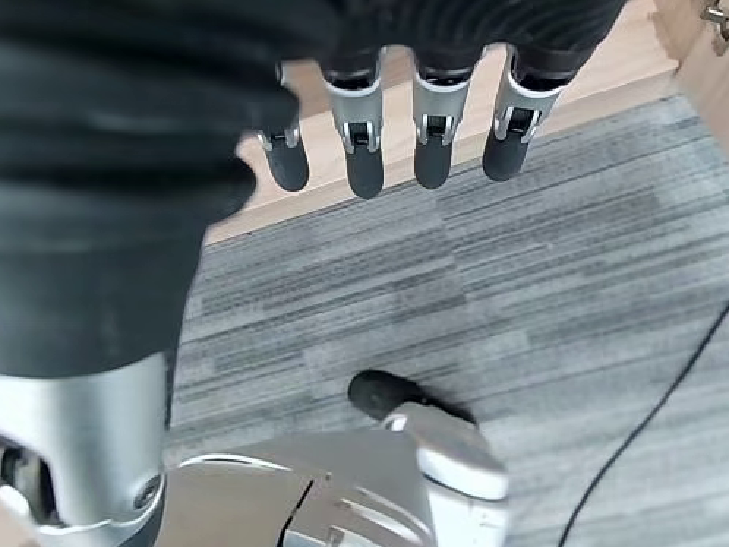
Measured from the camera, the spot at pixel (265, 223) is 29.2in away.
The camera sees the spot at pixel (706, 233) at a depth of 24.9in.
The spot at pixel (258, 398) has a depth from the camera of 27.4in.
